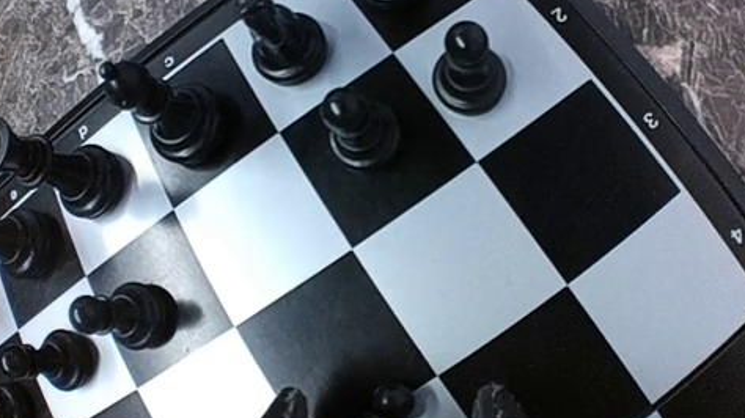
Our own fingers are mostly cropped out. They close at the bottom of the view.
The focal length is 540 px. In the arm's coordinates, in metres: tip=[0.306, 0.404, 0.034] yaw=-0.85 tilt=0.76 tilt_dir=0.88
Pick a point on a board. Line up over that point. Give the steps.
Board: pixel (563, 244)
Going straight down, the gripper lands at: (393, 410)
Gap right in the picture ≈ 0.034 m
Gap up in the picture ≈ 0.033 m
Picture right, in the arm's axes = (cos(yaw), sin(yaw)) = (cos(-0.85), sin(-0.85)) = (0.660, -0.751)
Picture up, in the arm's axes = (-sin(yaw), cos(yaw)) = (0.751, 0.660)
Move = gap right × picture right + gap up × picture up = 0.034 × (0.660, -0.751) + 0.033 × (0.751, 0.660) = (0.047, -0.004) m
Goal = tip + move = (0.306, 0.404) + (0.047, -0.004) = (0.353, 0.400) m
Distance to move = √(0.047² + (-0.004)²) = 0.047 m
Lined up before the move (within 0.02 m)? 0.047 ≥ 0.02, so no
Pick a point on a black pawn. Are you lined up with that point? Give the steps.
Black pawn: pixel (469, 79)
Going straight down, the gripper lands at: (393, 410)
Gap right in the picture ≈ 0.016 m
Gap up in the picture ≈ 0.065 m
Picture right, in the arm's axes = (cos(yaw), sin(yaw)) = (cos(-0.85), sin(-0.85)) = (0.660, -0.751)
Picture up, in the arm's axes = (-sin(yaw), cos(yaw)) = (0.751, 0.660)
Move = gap right × picture right + gap up × picture up = 0.016 × (0.660, -0.751) + 0.065 × (0.751, 0.660) = (0.059, 0.031) m
Goal = tip + move = (0.306, 0.404) + (0.059, 0.031) = (0.365, 0.435) m
Distance to move = √(0.059² + 0.031²) = 0.067 m
Lined up (within 0.02 m)? 0.067 ≥ 0.02, so no
